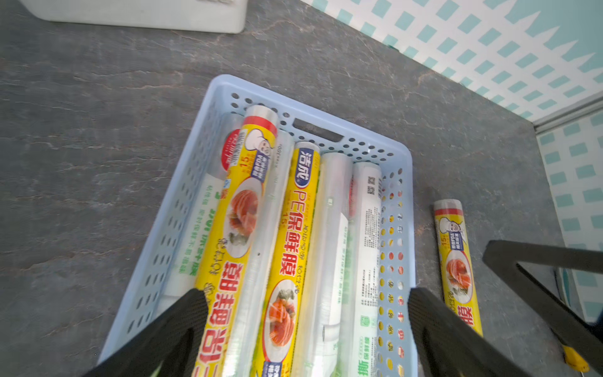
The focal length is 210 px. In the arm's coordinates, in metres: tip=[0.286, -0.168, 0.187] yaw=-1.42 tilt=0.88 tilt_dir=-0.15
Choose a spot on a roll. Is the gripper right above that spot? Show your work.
Roll: pixel (315, 357)
Going straight down, the gripper lands at: (259, 282)
Offset right in the picture ≈ 0.058 m
Offset up in the picture ≈ -0.065 m
Picture right, in the arm's axes = (cos(yaw), sin(yaw)) = (cos(-1.42), sin(-1.42)) = (0.150, -0.989)
Picture up, in the arm's axes = (-sin(yaw), cos(yaw)) = (0.989, 0.150)
Move = offset right × picture right + offset up × picture up = 0.058 × (0.150, -0.989) + (-0.065) × (0.989, 0.150) = (-0.056, -0.067) m
Target = tip + move = (0.286, -0.168) + (-0.056, -0.067) = (0.230, -0.235) m
Distance to move = √((-0.056)² + (-0.067)²) = 0.087 m
Lined up (within 0.02 m)? 0.087 ≥ 0.02, so no
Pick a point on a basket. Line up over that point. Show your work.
Basket: pixel (311, 124)
Going straight down, the gripper lands at: (259, 282)
Offset right in the picture ≈ 0.047 m
Offset up in the picture ≈ 0.168 m
Picture right, in the arm's axes = (cos(yaw), sin(yaw)) = (cos(-1.42), sin(-1.42)) = (0.150, -0.989)
Picture up, in the arm's axes = (-sin(yaw), cos(yaw)) = (0.989, 0.150)
Move = offset right × picture right + offset up × picture up = 0.047 × (0.150, -0.989) + 0.168 × (0.989, 0.150) = (0.173, -0.021) m
Target = tip + move = (0.286, -0.168) + (0.173, -0.021) = (0.459, -0.189) m
Distance to move = √(0.173² + (-0.021)²) = 0.174 m
Already lined up (within 0.02 m)? 0.174 ≥ 0.02, so no
